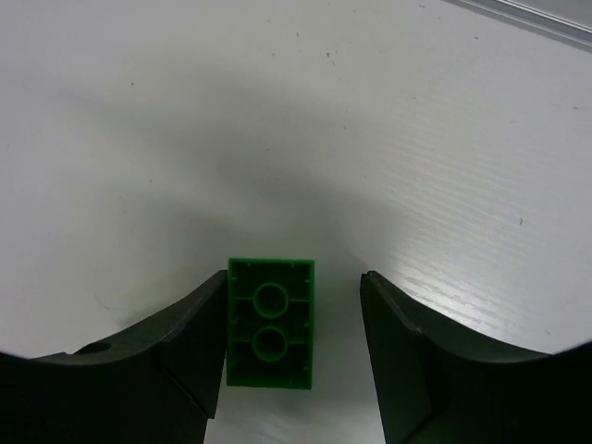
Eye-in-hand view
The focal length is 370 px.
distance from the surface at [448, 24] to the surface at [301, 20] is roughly 6.0 cm
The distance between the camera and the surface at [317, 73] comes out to 15.1 cm.
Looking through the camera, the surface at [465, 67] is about 14.7 cm away.
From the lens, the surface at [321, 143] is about 15.1 cm away.
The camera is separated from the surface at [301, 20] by 15.1 cm.
